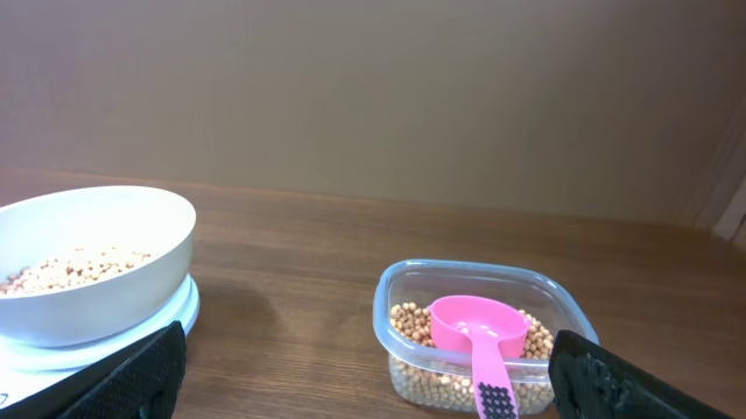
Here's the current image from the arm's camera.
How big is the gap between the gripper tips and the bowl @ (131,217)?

Approximately 35.6 centimetres.

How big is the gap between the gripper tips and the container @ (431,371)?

Approximately 18.4 centimetres.

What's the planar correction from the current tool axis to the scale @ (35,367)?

23.1 centimetres left / 13.5 centimetres down.

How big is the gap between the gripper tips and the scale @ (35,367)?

Approximately 29.1 centimetres.

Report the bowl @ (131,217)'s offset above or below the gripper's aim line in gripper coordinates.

8.7 centimetres down.

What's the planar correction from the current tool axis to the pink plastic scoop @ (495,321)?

10.4 centimetres right / 14.4 centimetres down.

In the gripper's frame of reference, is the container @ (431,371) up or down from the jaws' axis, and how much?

13.7 centimetres down.

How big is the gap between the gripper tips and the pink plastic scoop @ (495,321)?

Approximately 24.9 centimetres.

